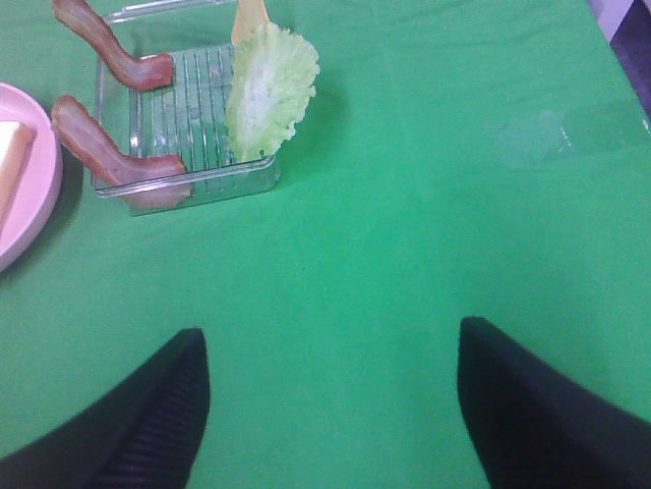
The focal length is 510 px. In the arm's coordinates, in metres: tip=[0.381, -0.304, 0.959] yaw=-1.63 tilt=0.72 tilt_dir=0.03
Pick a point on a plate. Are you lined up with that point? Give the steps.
Plate: pixel (39, 178)
Going straight down, the gripper lands at: (342, 392)
Error right in the picture ≈ -0.243 m
Error up in the picture ≈ 0.167 m
Picture right, in the arm's axes = (cos(yaw), sin(yaw)) = (cos(-1.63), sin(-1.63)) = (-0.059, -0.998)
Picture up, in the arm's axes = (-sin(yaw), cos(yaw)) = (0.998, -0.059)
Move = error right × picture right + error up × picture up = -0.243 × (-0.059, -0.998) + 0.167 × (0.998, -0.059) = (0.181, 0.233) m
Goal = tip + move = (0.381, -0.304) + (0.181, 0.233) = (0.562, -0.071) m
Distance to move = √(0.181² + 0.233²) = 0.295 m
Lined up (within 0.02 m)? 0.295 ≥ 0.02, so no
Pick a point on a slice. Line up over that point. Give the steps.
Slice: pixel (16, 137)
Going straight down, the gripper lands at: (342, 392)
Error right in the picture ≈ -0.263 m
Error up in the picture ≈ 0.201 m
Picture right, in the arm's axes = (cos(yaw), sin(yaw)) = (cos(-1.63), sin(-1.63)) = (-0.059, -0.998)
Picture up, in the arm's axes = (-sin(yaw), cos(yaw)) = (0.998, -0.059)
Move = error right × picture right + error up × picture up = -0.263 × (-0.059, -0.998) + 0.201 × (0.998, -0.059) = (0.216, 0.251) m
Goal = tip + move = (0.381, -0.304) + (0.216, 0.251) = (0.597, -0.053) m
Distance to move = √(0.216² + 0.251²) = 0.331 m
Lined up already (within 0.02 m)? 0.331 ≥ 0.02, so no
